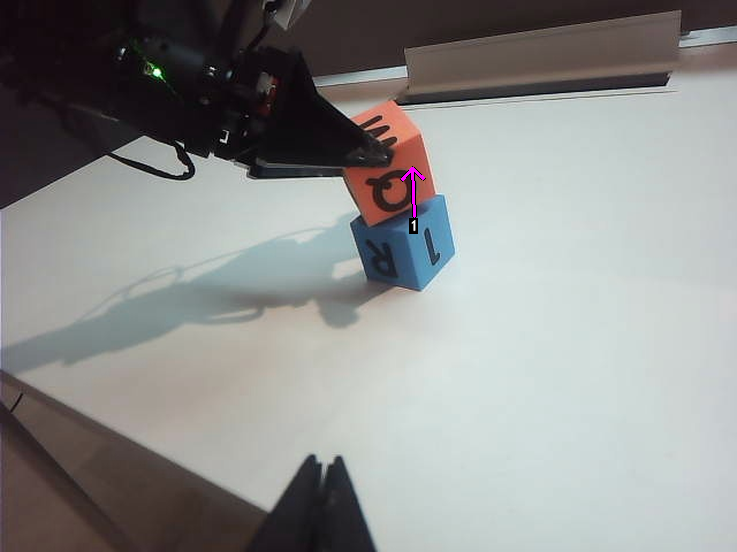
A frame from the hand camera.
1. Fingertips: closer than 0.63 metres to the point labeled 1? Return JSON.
{"estimate": true}
